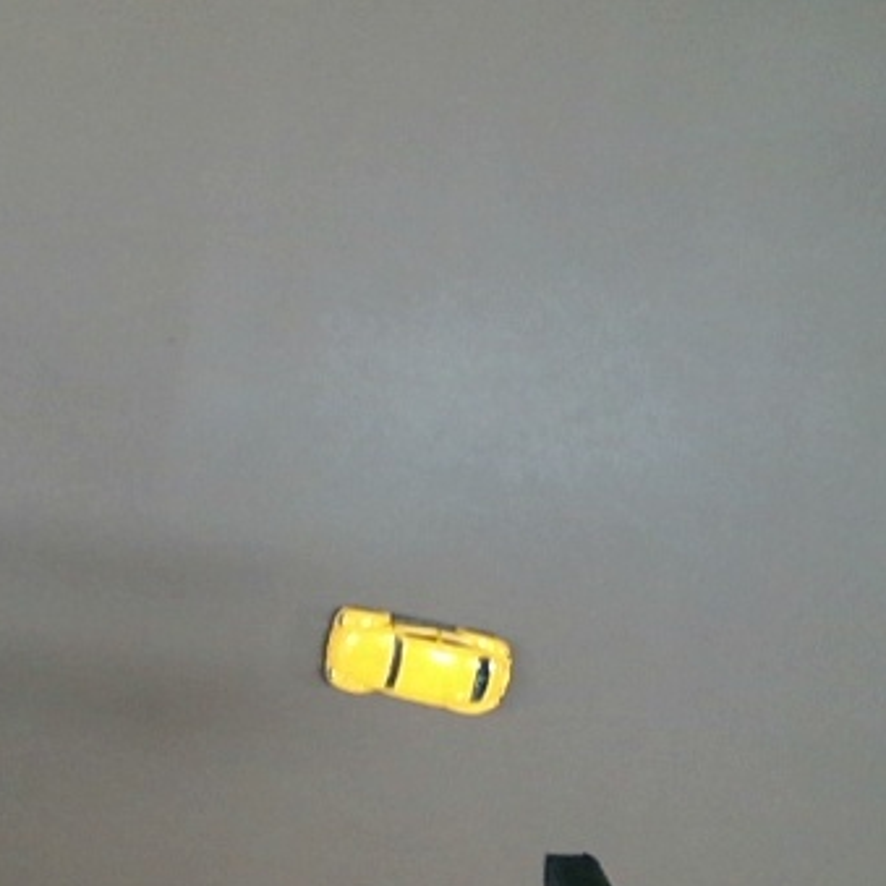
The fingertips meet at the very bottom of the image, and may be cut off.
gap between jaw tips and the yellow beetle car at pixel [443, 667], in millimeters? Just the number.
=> 419
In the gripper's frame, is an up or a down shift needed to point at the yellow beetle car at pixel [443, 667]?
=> down
